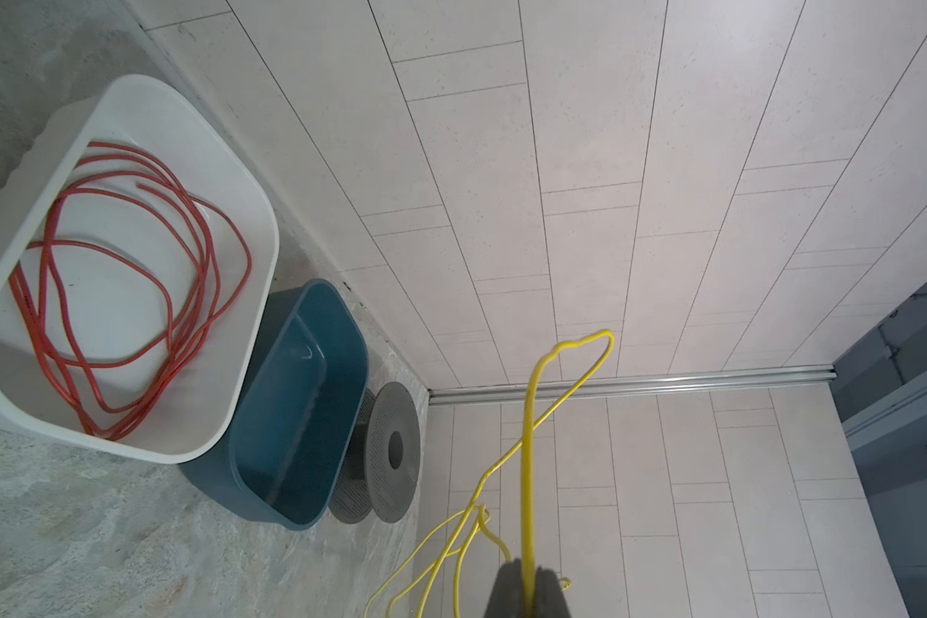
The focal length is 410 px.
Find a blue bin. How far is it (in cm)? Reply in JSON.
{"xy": [268, 471], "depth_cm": 46.4}
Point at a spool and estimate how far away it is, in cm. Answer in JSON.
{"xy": [379, 467], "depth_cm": 58.8}
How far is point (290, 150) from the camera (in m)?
0.486
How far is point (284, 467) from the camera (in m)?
0.486
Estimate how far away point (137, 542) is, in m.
0.323
